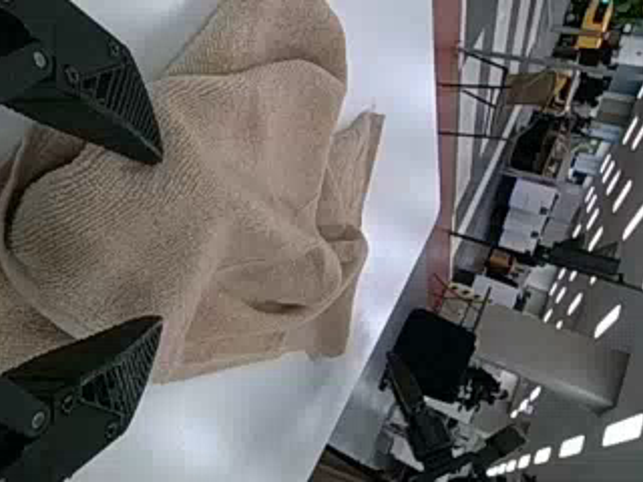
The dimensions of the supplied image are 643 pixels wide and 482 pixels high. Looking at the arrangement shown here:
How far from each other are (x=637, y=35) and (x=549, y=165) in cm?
289.4

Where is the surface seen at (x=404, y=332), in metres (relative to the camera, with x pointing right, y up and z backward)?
(0.941, -1.033, -4.925)

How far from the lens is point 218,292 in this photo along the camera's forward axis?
31.6 centimetres

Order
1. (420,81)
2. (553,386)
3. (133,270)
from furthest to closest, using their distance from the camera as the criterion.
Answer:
(553,386) → (420,81) → (133,270)

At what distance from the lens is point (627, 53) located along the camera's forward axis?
8.18 m

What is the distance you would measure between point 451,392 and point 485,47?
11.191ft

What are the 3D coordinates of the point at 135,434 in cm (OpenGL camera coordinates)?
(-13.4, -13.9, -31.1)

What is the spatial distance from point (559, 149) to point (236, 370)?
362.97 inches

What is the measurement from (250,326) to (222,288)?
0.05 meters

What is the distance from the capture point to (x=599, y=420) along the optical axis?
5.81 metres

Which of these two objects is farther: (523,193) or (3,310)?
(523,193)

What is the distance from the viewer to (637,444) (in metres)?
4.62

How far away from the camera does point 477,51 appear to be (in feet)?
10.97

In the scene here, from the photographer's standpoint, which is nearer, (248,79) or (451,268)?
(248,79)

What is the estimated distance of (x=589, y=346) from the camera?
6083 millimetres

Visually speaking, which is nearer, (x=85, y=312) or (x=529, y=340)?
(x=85, y=312)

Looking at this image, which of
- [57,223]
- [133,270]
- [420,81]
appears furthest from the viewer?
[420,81]

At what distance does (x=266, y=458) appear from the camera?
546 mm

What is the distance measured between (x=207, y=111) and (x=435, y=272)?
560.9cm

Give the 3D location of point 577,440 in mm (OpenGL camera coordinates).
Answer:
(3701, -2892, -6239)

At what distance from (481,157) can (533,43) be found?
193.1 cm

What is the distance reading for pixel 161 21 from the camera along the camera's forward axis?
0.22 m

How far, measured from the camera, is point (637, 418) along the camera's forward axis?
15.872 feet
